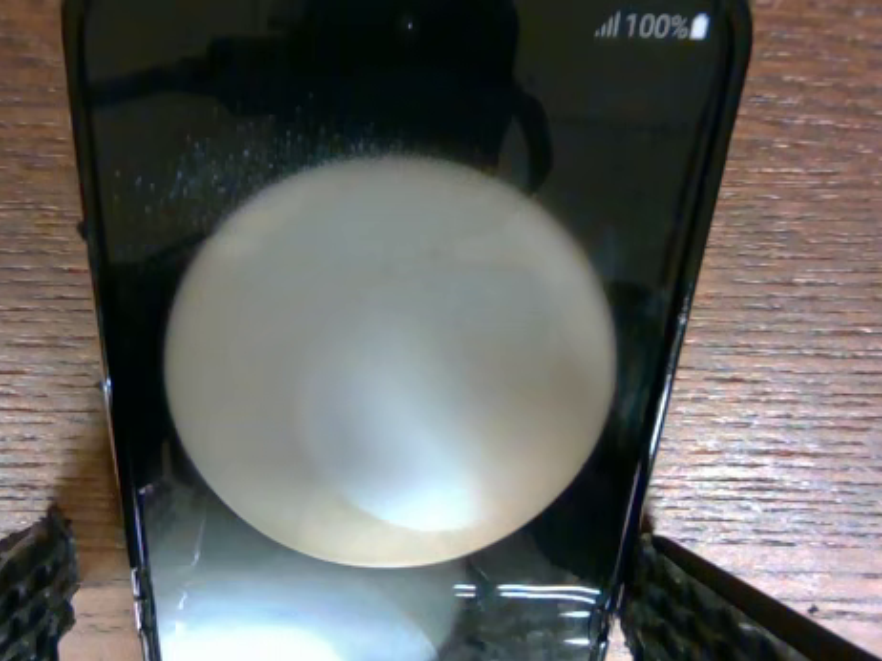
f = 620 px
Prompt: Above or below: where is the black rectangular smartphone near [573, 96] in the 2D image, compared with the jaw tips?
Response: above

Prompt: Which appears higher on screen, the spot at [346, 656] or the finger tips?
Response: the finger tips

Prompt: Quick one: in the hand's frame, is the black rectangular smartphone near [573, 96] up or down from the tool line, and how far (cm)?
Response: up by 6.7 cm

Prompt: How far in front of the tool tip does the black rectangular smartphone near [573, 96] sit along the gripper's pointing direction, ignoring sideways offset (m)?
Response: 0.005 m

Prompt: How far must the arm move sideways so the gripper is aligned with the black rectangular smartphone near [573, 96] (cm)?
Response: right by 2.5 cm

